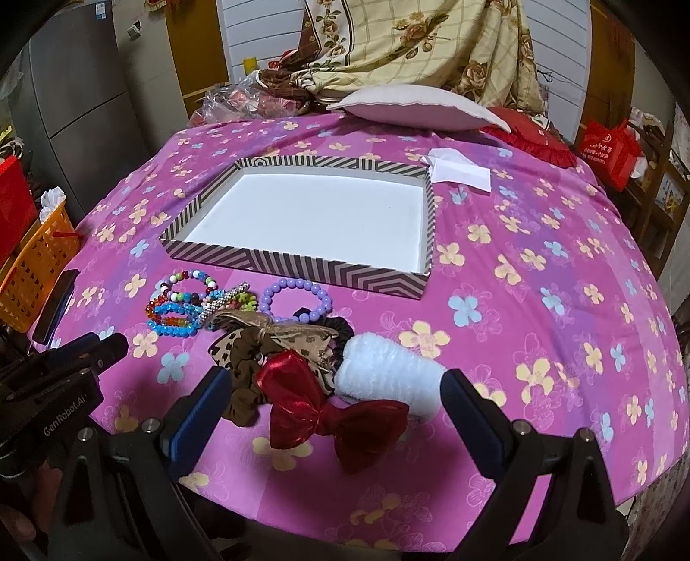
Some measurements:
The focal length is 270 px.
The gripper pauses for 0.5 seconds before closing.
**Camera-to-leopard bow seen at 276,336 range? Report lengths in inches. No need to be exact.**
8

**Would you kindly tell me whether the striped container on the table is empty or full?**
The striped container is empty.

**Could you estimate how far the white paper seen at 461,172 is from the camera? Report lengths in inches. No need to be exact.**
15

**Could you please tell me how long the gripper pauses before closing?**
0.5 seconds

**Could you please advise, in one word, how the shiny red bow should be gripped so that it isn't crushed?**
Gently

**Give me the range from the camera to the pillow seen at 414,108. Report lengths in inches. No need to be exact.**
18

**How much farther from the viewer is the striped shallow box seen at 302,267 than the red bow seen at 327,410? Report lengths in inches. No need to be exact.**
3

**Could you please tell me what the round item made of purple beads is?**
It is a beaded bracelet.

